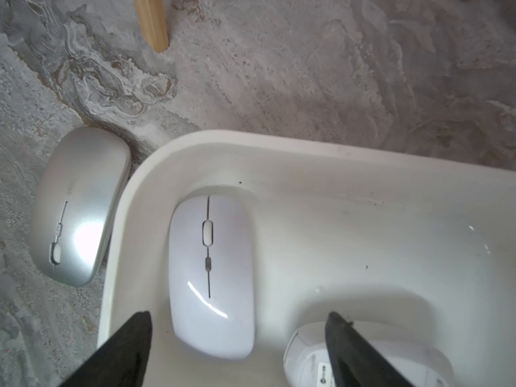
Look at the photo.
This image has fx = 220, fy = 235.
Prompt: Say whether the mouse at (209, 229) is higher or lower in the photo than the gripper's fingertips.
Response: Higher

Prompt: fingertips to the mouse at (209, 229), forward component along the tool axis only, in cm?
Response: 5.9 cm

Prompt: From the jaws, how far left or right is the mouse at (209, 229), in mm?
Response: Left: 20 mm

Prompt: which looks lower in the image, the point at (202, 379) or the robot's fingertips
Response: The point at (202, 379)

